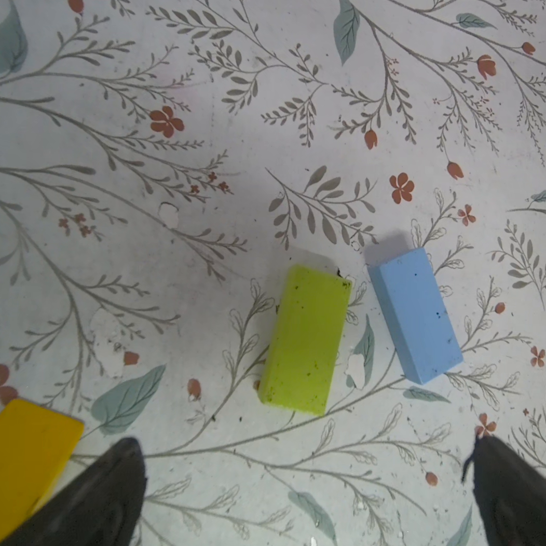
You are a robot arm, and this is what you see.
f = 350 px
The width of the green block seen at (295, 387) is 3.1 cm.
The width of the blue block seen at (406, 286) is 3.1 cm.
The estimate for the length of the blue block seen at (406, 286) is 6.0 cm.
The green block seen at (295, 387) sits 15.8 cm from the camera.
